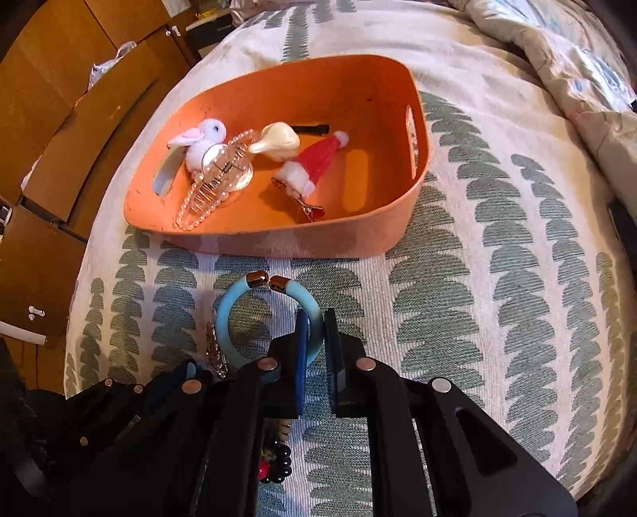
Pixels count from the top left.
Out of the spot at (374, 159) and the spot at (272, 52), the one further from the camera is the spot at (272, 52).
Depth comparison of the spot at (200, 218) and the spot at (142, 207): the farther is the spot at (200, 218).
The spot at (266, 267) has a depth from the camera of 17 cm.
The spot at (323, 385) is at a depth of 13 cm.
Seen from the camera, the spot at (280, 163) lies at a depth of 19 cm.
